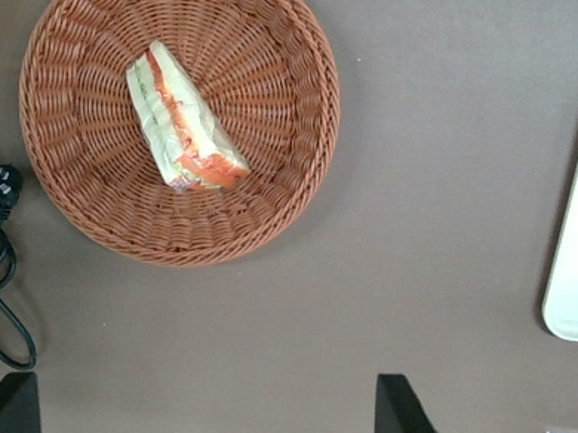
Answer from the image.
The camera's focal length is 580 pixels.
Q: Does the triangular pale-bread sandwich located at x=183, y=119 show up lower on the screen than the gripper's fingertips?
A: No
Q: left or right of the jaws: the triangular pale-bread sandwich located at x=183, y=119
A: Left
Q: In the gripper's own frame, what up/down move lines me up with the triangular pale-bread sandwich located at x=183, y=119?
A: 0.065 meters up
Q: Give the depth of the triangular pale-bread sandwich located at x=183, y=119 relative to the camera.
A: 0.473 meters
